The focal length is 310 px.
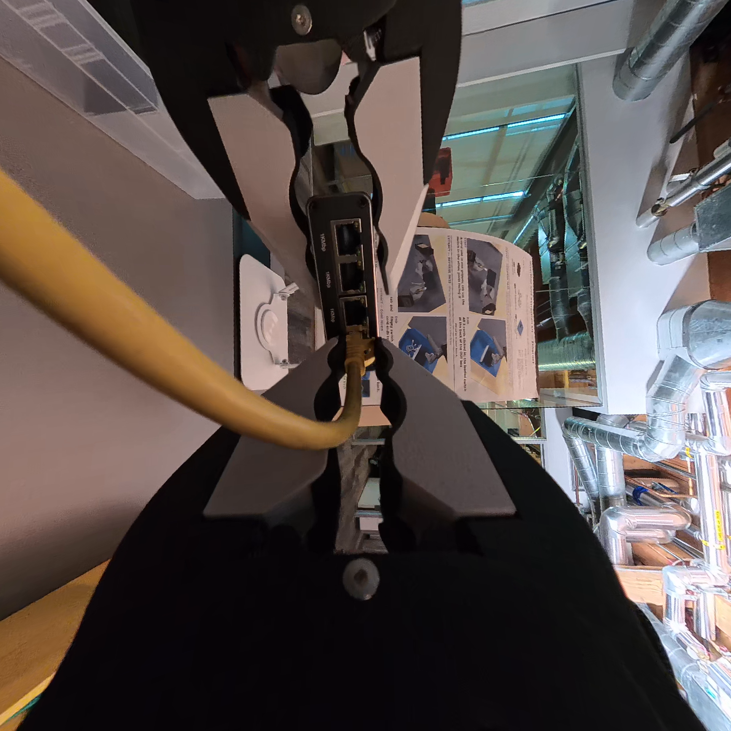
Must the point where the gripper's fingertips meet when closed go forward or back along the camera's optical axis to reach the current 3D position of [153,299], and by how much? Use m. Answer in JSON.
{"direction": "forward", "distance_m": 0.178}

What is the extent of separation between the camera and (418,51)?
0.099m

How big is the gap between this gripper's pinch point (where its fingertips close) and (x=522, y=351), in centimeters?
50.5

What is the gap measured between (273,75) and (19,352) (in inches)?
28.45

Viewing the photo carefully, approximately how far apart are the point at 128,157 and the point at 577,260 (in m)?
4.038

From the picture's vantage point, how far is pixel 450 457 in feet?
0.252

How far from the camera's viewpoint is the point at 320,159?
3.366 meters

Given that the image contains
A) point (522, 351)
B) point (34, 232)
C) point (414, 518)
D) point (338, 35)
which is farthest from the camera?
point (522, 351)

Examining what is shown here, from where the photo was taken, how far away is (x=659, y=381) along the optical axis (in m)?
2.246

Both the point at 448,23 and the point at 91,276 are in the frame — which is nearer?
the point at 91,276

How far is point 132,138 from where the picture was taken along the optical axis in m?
0.292

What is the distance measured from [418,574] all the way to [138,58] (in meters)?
0.339

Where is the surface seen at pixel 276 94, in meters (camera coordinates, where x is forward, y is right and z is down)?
(0.118, -0.034, -0.104)

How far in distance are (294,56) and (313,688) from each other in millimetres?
174

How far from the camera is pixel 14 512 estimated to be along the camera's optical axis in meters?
0.214

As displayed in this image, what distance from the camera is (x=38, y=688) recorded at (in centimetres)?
14.4

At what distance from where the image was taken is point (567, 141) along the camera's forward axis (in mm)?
3729

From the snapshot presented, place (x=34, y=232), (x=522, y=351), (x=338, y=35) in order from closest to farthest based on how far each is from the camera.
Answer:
(x=34, y=232)
(x=338, y=35)
(x=522, y=351)

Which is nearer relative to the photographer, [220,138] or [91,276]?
[91,276]

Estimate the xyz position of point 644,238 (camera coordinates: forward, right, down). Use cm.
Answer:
(242.4, 220.4, -100.0)

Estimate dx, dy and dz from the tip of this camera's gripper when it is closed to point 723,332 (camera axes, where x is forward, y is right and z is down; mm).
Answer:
(1736, 2211, -191)

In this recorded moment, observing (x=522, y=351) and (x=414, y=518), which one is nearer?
(x=414, y=518)

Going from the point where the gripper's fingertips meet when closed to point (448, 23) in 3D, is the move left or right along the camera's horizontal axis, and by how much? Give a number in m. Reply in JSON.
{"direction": "right", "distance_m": 0.028}

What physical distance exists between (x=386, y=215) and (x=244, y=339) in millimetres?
409

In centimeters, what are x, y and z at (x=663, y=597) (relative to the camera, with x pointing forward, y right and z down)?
(228.4, 221.6, 172.6)

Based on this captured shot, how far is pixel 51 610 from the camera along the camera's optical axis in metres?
0.207

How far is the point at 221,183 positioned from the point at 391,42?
2.94 inches
